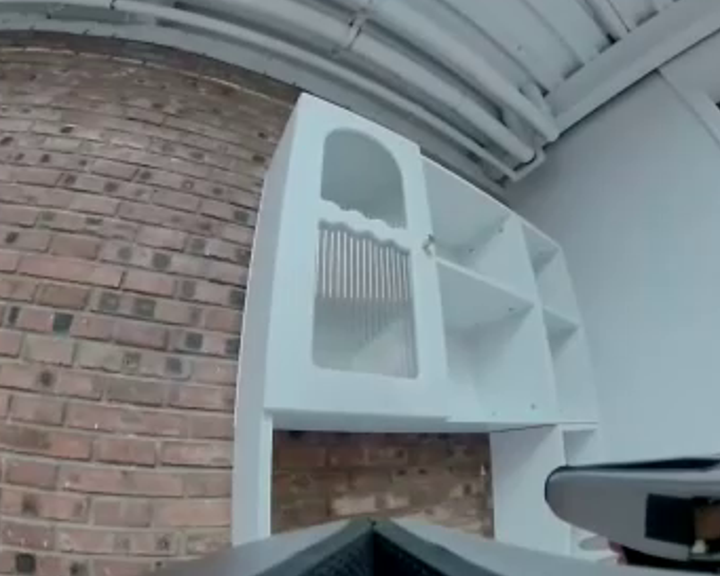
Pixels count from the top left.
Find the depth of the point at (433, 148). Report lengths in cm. That's 157.4cm.
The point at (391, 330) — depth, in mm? Looks like 534mm.
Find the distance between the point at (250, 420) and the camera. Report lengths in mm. Somewhere near 404mm.
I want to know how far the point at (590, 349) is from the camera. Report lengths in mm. It's 1154mm away.
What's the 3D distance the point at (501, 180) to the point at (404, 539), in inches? Estimated: 80.7in.
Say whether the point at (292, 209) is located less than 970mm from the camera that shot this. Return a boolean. True
